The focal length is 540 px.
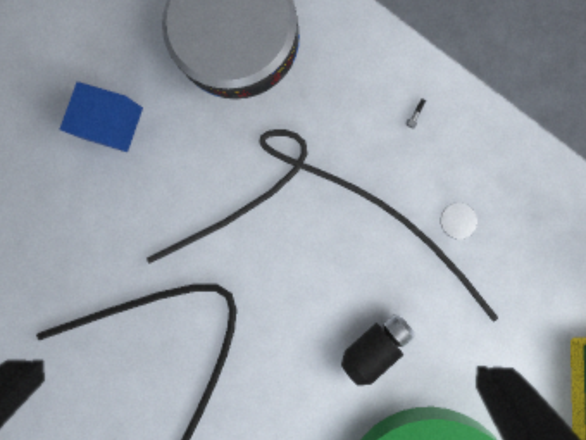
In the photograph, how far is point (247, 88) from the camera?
0.340 metres

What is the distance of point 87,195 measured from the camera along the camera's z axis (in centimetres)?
37.1

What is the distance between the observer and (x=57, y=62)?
37.5 cm

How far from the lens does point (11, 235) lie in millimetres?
374

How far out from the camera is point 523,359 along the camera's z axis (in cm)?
34.7

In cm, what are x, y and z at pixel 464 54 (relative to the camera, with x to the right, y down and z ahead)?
(39.5, -38.1, 120.1)

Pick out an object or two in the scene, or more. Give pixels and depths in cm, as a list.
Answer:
- bolt (416, 114): 35.1 cm
- coin (459, 220): 35.0 cm
- can (231, 28): 33.1 cm
- plug (376, 351): 32.9 cm
- cube (100, 116): 33.8 cm

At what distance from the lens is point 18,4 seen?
0.378 m

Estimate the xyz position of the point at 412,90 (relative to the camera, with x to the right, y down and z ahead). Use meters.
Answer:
(0.081, -0.087, 0.356)

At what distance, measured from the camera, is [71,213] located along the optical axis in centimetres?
37.1

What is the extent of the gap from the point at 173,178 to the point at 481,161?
0.673 ft

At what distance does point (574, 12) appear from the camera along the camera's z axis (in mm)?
1184

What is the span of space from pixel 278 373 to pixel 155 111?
0.624ft
